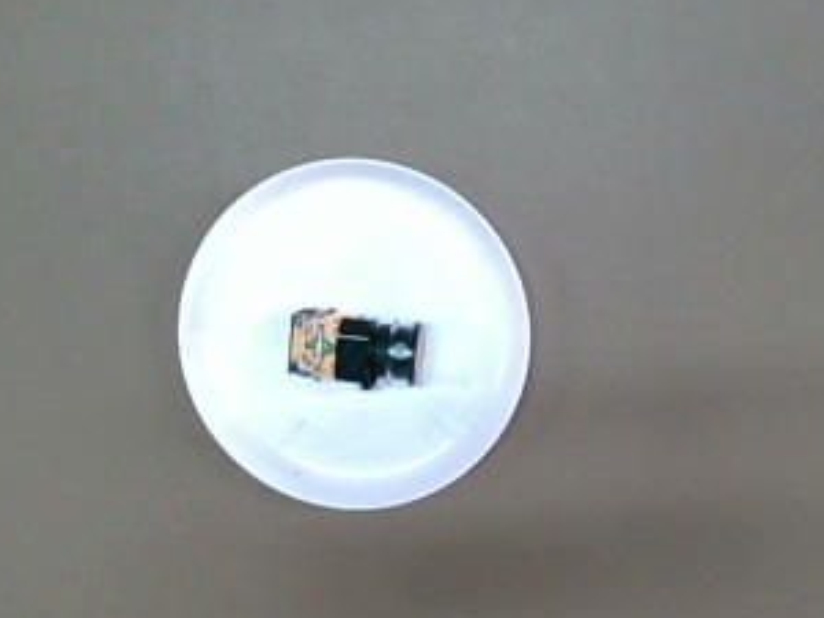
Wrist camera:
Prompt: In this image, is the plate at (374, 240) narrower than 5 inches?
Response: No

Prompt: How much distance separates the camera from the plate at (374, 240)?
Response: 22.2 inches

